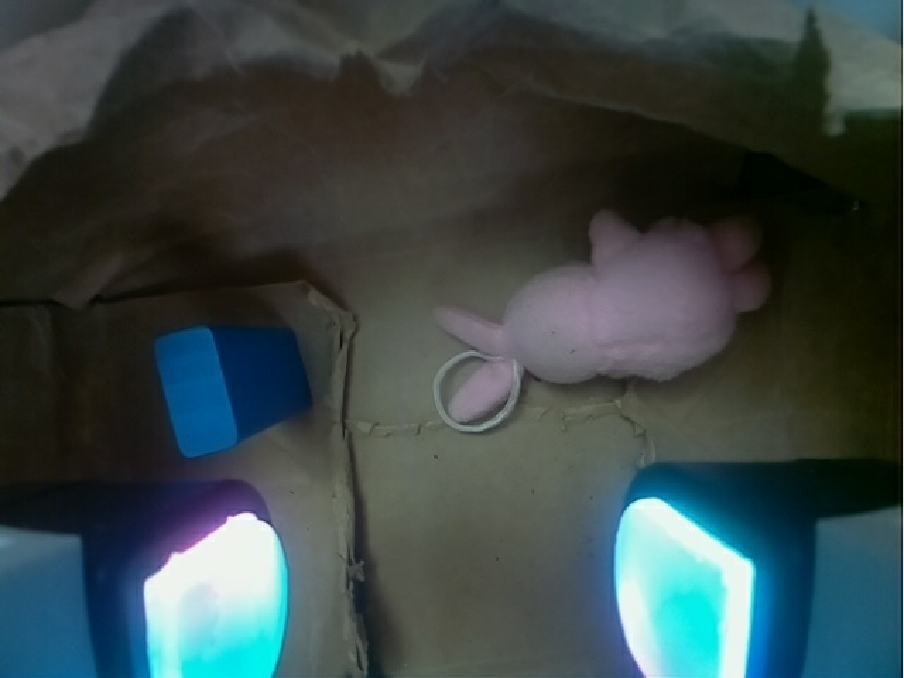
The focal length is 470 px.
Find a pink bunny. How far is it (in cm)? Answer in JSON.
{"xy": [651, 310], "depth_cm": 11.8}
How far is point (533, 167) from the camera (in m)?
0.143
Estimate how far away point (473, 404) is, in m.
0.154
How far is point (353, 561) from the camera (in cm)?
16.3
